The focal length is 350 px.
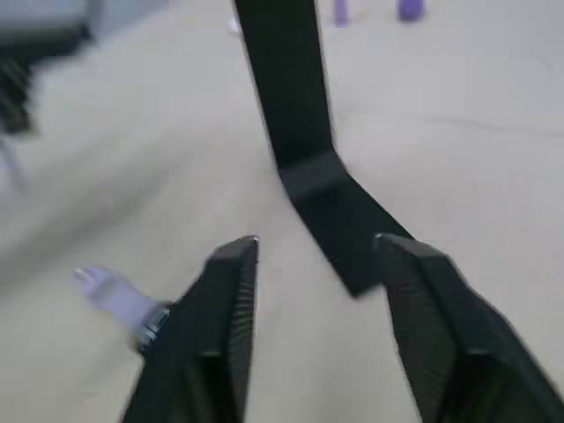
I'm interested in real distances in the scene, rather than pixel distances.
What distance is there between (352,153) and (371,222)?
73 millimetres

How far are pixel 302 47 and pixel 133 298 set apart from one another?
0.19 meters

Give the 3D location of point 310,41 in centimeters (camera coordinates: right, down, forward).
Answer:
(1.8, -10.7, 21.8)

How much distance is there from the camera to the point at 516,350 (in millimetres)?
62

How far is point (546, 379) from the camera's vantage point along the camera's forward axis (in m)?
0.06

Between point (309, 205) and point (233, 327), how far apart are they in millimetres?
182

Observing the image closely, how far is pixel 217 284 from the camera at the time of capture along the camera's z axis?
6.9cm

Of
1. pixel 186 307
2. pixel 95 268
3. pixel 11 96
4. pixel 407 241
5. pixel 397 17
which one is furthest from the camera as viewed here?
pixel 397 17

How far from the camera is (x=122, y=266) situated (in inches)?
9.05

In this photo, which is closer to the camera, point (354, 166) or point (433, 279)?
point (433, 279)

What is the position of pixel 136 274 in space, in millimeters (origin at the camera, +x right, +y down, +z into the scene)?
(-95, 42, 223)

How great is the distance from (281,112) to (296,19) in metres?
0.06

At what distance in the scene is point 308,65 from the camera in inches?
9.03

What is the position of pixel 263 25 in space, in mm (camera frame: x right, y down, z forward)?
(-11, -108, 201)

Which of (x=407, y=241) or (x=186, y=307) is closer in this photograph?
(x=186, y=307)

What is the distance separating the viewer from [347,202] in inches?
9.24

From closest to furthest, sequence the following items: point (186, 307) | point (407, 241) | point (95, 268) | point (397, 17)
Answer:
point (186, 307)
point (407, 241)
point (95, 268)
point (397, 17)

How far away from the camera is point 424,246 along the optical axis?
83 millimetres

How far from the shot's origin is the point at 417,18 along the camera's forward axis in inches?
16.51

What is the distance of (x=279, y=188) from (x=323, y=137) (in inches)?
2.14

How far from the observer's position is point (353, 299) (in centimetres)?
18.4

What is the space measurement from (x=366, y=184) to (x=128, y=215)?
18.2 centimetres

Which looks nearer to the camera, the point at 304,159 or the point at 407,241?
the point at 407,241
